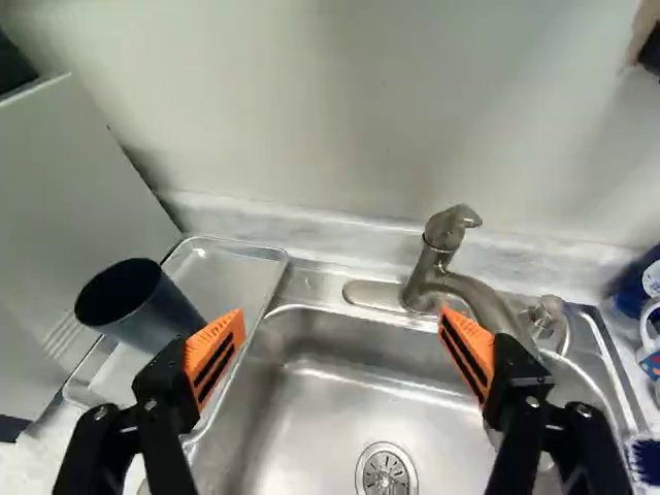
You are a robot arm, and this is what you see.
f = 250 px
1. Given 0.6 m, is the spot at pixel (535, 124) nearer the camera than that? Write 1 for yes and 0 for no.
1
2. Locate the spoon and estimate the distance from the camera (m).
The camera can't see the spoon from here.
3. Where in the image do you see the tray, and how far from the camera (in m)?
(232, 271), 0.493 m
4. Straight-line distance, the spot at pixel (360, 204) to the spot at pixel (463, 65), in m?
Looks like 0.230 m.
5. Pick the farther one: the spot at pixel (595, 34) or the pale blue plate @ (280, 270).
I can't tell, because I don't see any pale blue plate.
